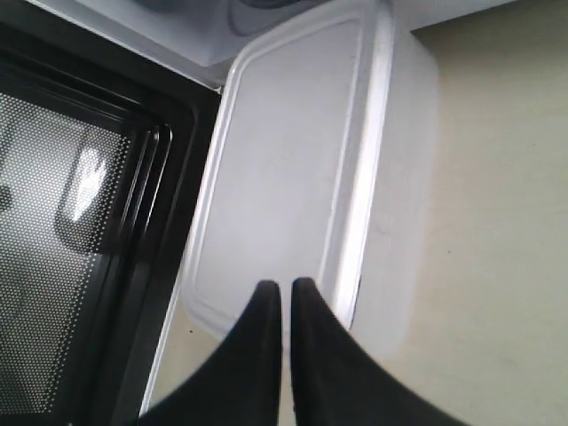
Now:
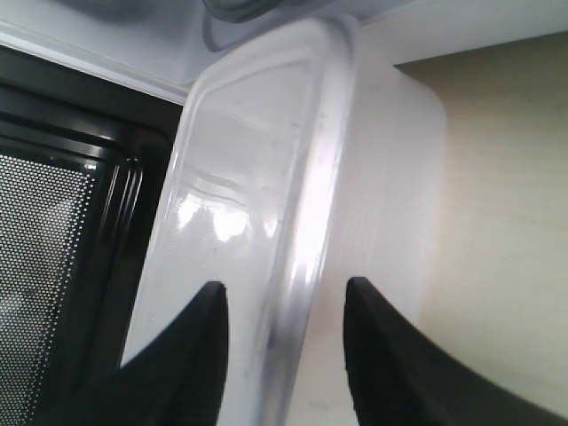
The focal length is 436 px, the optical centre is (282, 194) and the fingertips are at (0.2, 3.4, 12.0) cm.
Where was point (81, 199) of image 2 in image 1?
[118, 157]
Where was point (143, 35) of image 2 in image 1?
[179, 24]
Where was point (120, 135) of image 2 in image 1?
[154, 104]
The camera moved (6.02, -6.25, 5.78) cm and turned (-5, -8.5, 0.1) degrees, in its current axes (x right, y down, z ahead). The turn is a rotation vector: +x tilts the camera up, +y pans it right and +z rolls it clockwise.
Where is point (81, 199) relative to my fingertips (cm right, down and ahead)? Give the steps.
Match in image 1: (118, 157)
Lens distortion: small
Without the rotation = (118, 157) rotated by (5, 8.5, -0.1) degrees = (187, 121)
Parallax in x = 187 - 81 = 106 px
Pixels from centre = 187 - 282 = -95 px
Depth = (focal length × move right - pixels from centre × move ahead) / parallax = (436 × 6.02 - (-95) × 5.78) / 106 = (2624.72 - (-549.1)) / 106 = 3173.82 / 106 = 29.9 cm
Right of the camera = (x - centre x) × depth / focal length = (81 - 282) × 29.9 / 436 = -13.8 cm
Down from the camera = (y - centre y) × depth / focal length = (199 - 194) × 29.9 / 436 = 0.3 cm
Offset = (right, down, depth) - fingertips = (-13.8, 0.3, 29.9) - (0.2, 3.4, 12.0) = (-14.0, -3.1, 17.9) cm
Between the fingers? no
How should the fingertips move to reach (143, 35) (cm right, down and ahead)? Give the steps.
Match in image 1: (179, 24)
Lens distortion: small
Without the rotation = (179, 24) rotated by (5, 8.5, -0.1) degrees = (243, -17)
Parallax in x = 243 - 143 = 100 px
Pixels from centre = 243 - 282 = -39 px
Depth = (focal length × move right - pixels from centre × move ahead) / parallax = (436 × 6.02 - (-39) × 5.78) / 100 = (2624.72 - (-225.42)) / 100 = 2850.14 / 100 = 28.5 cm
Right of the camera = (x - centre x) × depth / focal length = (143 - 282) × 28.5 / 436 = -9.1 cm
Down from the camera = (y - centre y) × depth / focal length = (35 - 194) × 28.5 / 436 = -10.4 cm
Offset = (right, down, depth) - fingertips = (-9.1, -10.4, 28.5) - (0.2, 3.4, 12.0) = (-9.3, -13.8, 16.5) cm
Between the fingers? no
